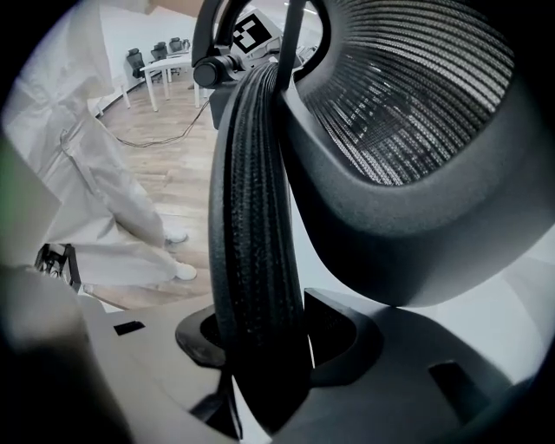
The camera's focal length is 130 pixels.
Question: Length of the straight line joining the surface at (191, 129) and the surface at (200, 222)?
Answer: approximately 124.9 cm

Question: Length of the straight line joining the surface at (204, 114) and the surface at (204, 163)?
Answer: approximately 101.7 cm

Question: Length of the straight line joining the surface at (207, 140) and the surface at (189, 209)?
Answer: approximately 88.2 cm

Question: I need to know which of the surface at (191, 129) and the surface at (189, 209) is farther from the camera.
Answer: the surface at (191, 129)

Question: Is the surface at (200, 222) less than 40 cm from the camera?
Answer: no

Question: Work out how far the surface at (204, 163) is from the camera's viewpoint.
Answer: approximately 111.0 cm

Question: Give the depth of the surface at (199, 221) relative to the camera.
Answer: approximately 91.1 cm

